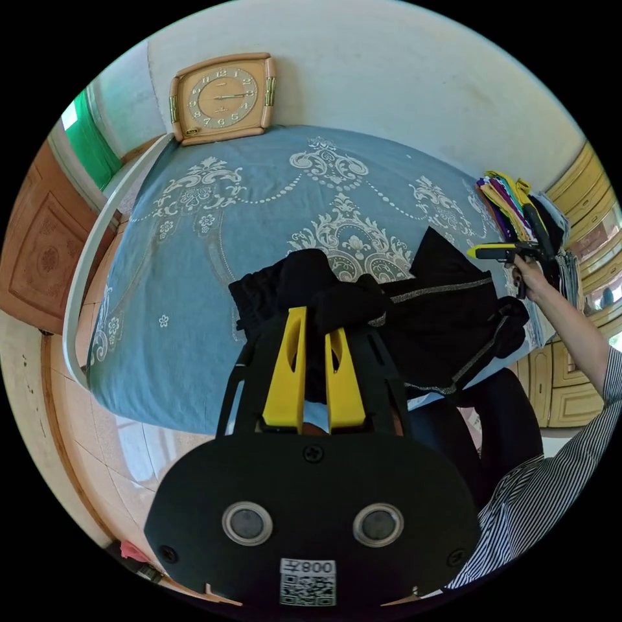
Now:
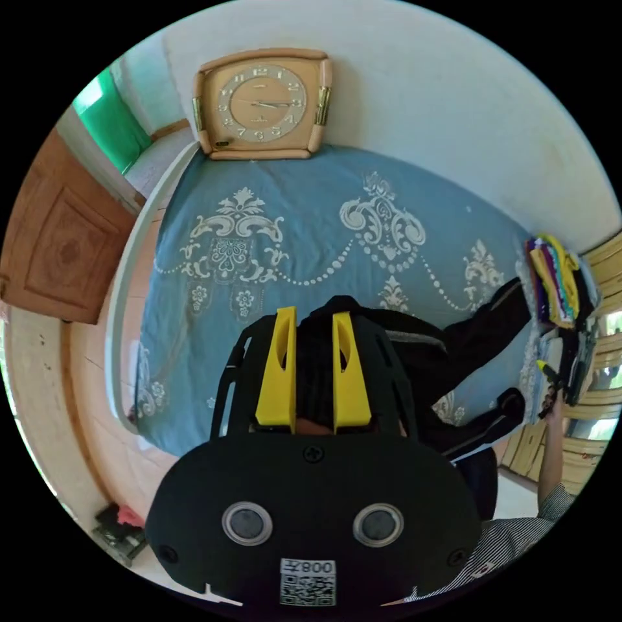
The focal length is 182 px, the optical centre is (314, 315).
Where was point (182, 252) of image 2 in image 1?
[155, 203]
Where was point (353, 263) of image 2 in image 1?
[303, 187]
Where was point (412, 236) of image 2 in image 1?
[355, 169]
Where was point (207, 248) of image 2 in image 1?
[176, 196]
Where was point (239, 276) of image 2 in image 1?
[203, 207]
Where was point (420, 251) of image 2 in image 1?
[364, 178]
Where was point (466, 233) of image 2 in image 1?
[409, 171]
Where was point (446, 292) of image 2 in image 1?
[397, 205]
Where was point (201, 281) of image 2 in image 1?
[169, 217]
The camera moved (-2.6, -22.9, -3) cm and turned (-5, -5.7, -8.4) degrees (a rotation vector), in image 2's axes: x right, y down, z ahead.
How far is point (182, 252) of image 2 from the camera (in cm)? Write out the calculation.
In image 1: (155, 203)
Lens distortion: too large to triangulate
Estimated depth: about 35.1 cm
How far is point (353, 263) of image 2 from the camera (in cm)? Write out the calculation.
In image 1: (303, 187)
Lens distortion: too large to triangulate
Estimated depth: about 37.6 cm
